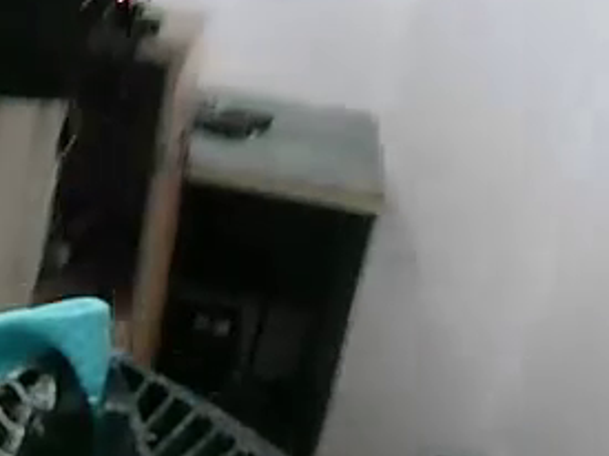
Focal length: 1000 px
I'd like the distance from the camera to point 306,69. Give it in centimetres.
136.5 cm.
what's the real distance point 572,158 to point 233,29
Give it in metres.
0.461 m.
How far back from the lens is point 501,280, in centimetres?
137.8 cm.
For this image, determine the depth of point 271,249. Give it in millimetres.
1234 mm.
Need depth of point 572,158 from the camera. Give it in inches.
51.5 in.
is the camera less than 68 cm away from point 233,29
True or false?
False.
